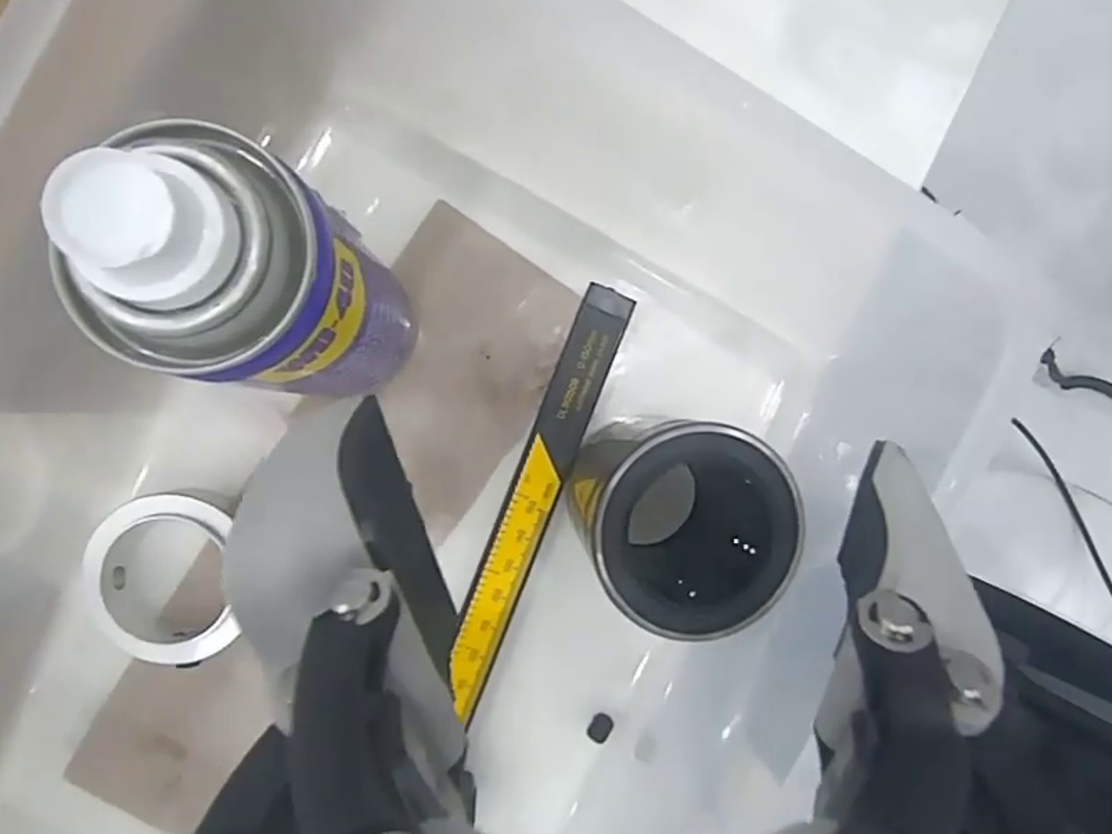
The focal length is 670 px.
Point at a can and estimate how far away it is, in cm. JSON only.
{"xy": [687, 517], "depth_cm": 21.8}
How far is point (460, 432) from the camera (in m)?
0.211
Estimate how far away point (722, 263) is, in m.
0.223
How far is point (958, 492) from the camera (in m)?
0.135
